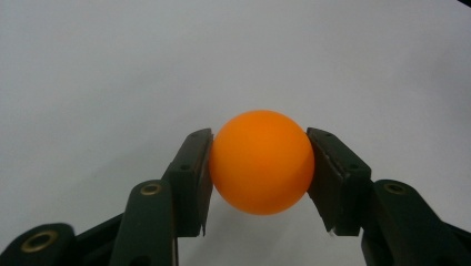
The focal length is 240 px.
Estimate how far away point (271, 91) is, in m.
0.196
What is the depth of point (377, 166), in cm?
17.8
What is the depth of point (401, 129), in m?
0.201
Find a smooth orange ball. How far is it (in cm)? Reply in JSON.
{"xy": [262, 153], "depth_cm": 6.9}
